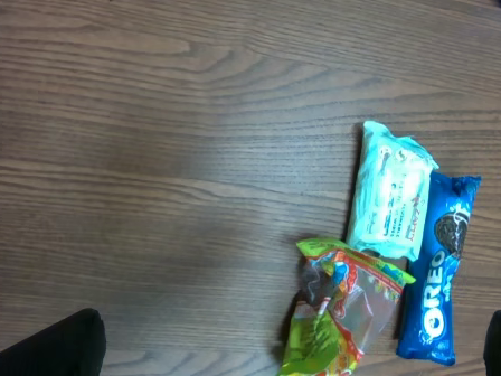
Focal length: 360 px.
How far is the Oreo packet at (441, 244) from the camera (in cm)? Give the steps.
Actual span ≈ 18.0 cm
Edge pixels: (425, 358), (451, 178)
Apparent span = √((451 − 425)² + (358 − 178)²) = 182 px
Distance = focal length × actual span / apparent span = 360 × 18.0 / 182 = 35.6 cm
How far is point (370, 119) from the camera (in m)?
0.362
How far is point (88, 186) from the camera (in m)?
0.316
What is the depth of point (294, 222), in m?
0.353
